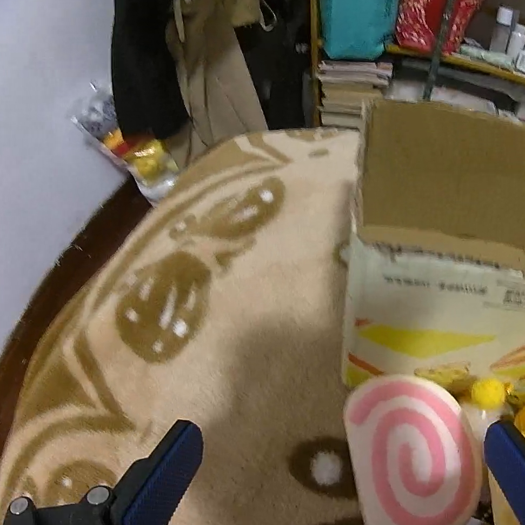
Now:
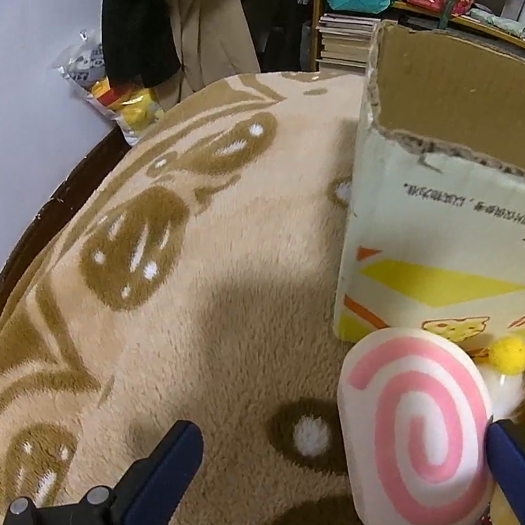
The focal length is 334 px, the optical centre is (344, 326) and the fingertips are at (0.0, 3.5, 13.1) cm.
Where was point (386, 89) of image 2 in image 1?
[377, 167]
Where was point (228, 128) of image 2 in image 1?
[241, 192]
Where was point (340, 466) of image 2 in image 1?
[352, 493]
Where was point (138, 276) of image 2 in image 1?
[169, 333]
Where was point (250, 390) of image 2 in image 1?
[273, 430]
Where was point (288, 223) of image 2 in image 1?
[300, 284]
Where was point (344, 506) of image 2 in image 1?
out of view
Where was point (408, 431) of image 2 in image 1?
[398, 456]
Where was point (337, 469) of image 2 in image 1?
[349, 495]
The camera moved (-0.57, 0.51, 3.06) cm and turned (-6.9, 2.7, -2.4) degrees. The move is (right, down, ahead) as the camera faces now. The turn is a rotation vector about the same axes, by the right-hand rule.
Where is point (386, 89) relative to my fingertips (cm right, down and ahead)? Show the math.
Same point in image 1: (377, 167)
Lens distortion: too large to triangulate
Depth: about 16.3 cm
Right of the camera: about 2.6 cm
Down from the camera: about -14.3 cm
Offset = (right, down, depth) - fingertips = (2.6, -14.3, 16.3) - (0.0, 3.5, 13.1) = (2.6, -17.8, 3.2) cm
Between the fingers? no
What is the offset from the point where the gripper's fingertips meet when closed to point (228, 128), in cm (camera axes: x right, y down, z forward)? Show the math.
Same point in image 1: (241, 192)
Lens distortion: too large to triangulate
Depth: about 24.8 cm
Right of the camera: about -10.4 cm
Down from the camera: about -17.8 cm
Offset = (right, down, depth) - fingertips = (-10.4, -17.8, 24.8) - (0.0, 3.5, 13.1) = (-10.4, -21.3, 11.7) cm
Between the fingers? no
